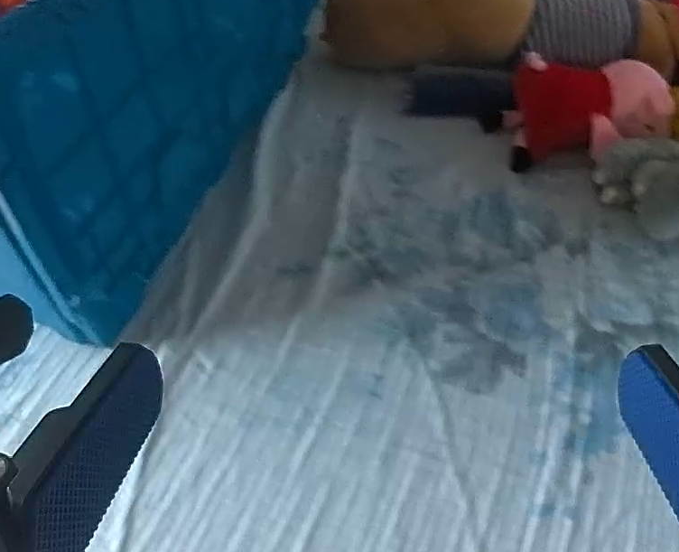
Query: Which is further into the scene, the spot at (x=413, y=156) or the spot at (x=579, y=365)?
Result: My answer is the spot at (x=413, y=156).
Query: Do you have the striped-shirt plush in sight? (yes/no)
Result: Yes
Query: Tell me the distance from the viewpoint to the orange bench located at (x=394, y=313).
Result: I can't tell, because I don't see any orange bench.
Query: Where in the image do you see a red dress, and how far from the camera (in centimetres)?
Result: (x=583, y=103), 54.6 centimeters
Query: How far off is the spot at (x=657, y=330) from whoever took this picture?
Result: Somewhere near 43.7 centimeters.
